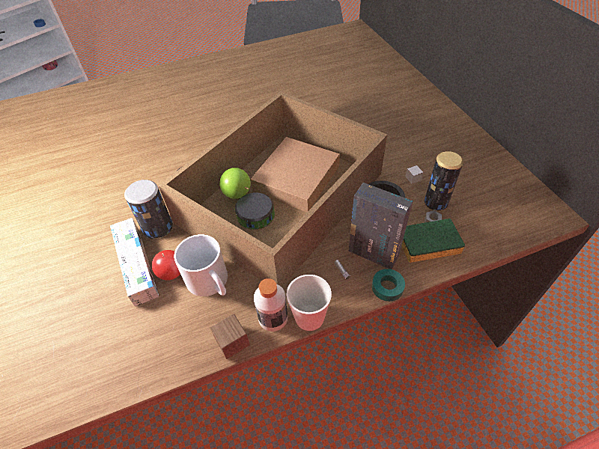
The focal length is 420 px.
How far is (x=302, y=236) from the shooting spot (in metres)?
0.79

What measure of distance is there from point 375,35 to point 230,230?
1029mm

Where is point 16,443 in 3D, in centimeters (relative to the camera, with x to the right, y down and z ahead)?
(-44.5, 34.5, 66.1)

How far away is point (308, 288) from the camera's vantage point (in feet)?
2.50

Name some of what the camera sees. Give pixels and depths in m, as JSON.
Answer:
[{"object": "box", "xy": [378, 224], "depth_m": 0.766}, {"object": "block", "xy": [414, 174], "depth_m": 0.975}, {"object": "can", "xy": [254, 211], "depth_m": 0.904}]

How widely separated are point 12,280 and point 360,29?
129.6 centimetres

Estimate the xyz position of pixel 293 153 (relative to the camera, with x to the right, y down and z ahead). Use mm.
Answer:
(-13, -170, 1008)

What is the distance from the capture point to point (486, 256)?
0.86 m

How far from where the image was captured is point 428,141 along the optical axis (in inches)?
42.84

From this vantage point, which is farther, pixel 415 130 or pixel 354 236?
pixel 415 130

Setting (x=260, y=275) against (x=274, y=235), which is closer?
(x=260, y=275)

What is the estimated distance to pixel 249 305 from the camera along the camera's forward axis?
31.59 inches

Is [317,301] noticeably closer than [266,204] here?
Yes

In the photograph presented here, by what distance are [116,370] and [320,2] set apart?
6.144ft

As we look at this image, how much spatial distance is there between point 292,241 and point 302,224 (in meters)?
0.04

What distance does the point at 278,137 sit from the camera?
1.11m

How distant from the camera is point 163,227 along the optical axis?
89.4 cm

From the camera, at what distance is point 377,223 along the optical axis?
76.4 centimetres
